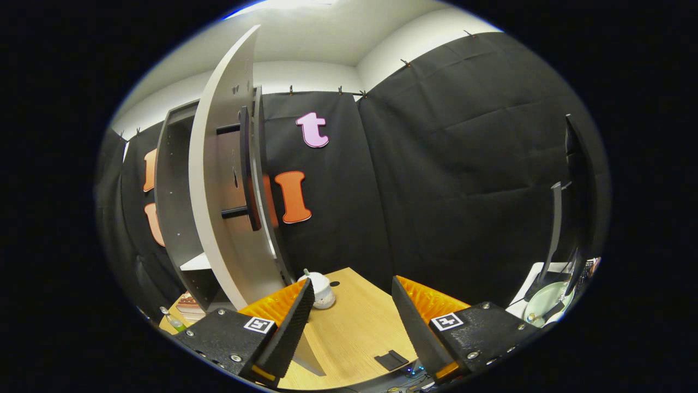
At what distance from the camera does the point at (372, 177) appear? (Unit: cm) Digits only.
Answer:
112.5
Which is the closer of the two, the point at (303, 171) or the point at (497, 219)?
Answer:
point at (497, 219)
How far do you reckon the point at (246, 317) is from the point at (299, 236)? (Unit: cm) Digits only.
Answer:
80.9
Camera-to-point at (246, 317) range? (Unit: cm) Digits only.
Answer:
6.2
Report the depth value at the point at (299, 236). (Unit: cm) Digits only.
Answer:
83.6
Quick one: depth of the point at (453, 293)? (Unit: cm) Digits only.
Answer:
63.6
